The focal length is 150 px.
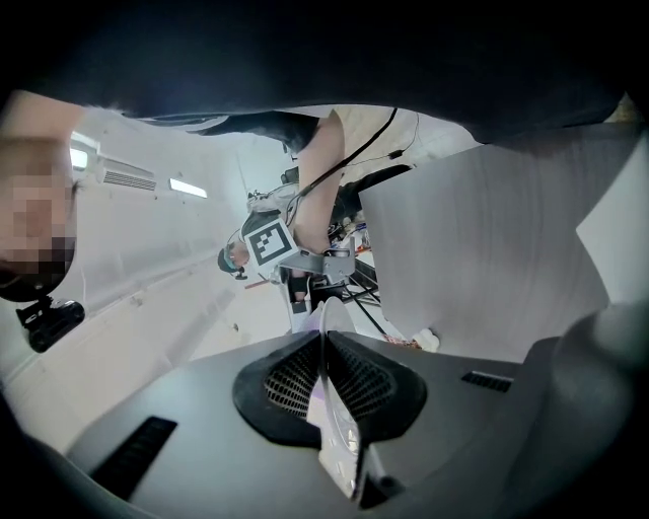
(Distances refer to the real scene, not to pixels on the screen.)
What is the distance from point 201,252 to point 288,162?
3335 mm

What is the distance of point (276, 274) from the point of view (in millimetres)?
213

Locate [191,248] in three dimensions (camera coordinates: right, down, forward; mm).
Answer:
(-2969, -155, 2799)

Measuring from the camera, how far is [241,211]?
398.7cm

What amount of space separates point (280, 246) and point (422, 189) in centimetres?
44.2

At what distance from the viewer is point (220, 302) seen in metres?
3.589

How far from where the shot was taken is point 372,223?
30.59 inches

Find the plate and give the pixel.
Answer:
[333,411]

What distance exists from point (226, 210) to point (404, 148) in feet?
14.540

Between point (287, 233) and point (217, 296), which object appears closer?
point (287, 233)

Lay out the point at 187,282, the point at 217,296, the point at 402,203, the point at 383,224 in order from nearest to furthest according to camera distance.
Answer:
the point at 402,203 → the point at 383,224 → the point at 187,282 → the point at 217,296

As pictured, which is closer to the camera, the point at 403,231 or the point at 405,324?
the point at 403,231

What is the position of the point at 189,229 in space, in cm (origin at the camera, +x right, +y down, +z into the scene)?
(-310.9, -60.5, 284.1)

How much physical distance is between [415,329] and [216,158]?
5.515 m

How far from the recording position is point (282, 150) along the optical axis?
12.377ft

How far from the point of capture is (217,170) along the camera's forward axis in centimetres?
354.8

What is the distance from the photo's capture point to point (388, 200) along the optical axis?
0.575 meters

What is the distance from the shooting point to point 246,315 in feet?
14.648
